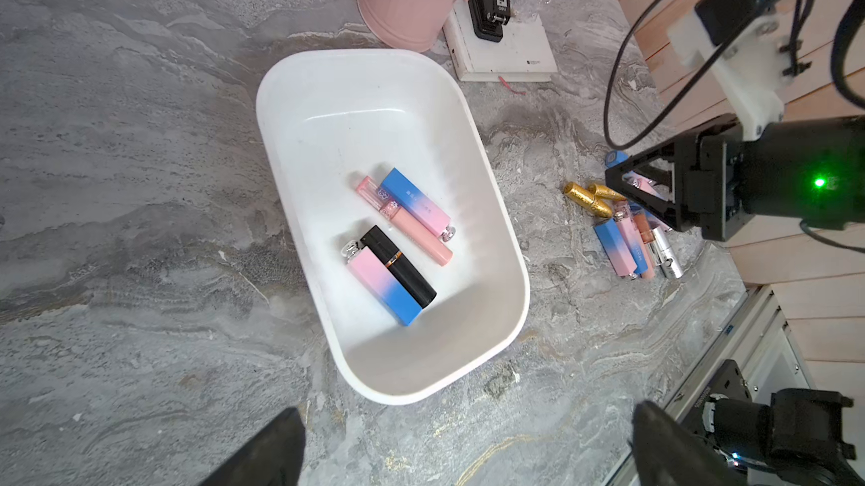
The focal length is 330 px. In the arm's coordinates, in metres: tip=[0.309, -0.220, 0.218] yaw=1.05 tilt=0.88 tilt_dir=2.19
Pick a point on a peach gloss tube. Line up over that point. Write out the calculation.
Peach gloss tube: at (379, 199)
Spot straight below the gripper: (365, 374)
Gap right in the image ≈ 0.007 m
Gap up in the image ≈ 0.131 m
Image right, in the arm's axes = (cos(yaw), sin(yaw)) = (cos(1.05), sin(1.05)) = (0.498, 0.867)
Image up, in the arm's axes = (-sin(yaw), cos(yaw)) = (-0.867, 0.498)
Move = gap right × image right + gap up × image up = 0.007 × (0.498, 0.867) + 0.131 × (-0.867, 0.498) = (-0.110, 0.071) m
Goal = tip + move = (0.309, -0.220) + (-0.110, 0.071) = (0.199, -0.149) m
Distance to move = √((-0.110)² + 0.071²) = 0.131 m
Lined up to begin with (within 0.02 m)? 0.131 ≥ 0.02, so no
